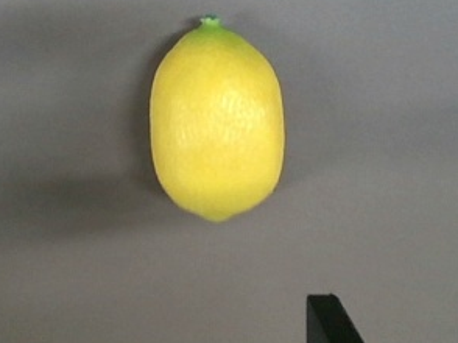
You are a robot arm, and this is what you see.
[request] Please check if the lemon located at column 217, row 109's width goes beyond 4 cm.
[reply] yes
[request] Please, the length of the lemon located at column 217, row 109 (cm)?
[reply] about 9.5 cm
[request] What's the z-distance of the lemon located at column 217, row 109 from the camera (cm)?
[reply] about 25.3 cm
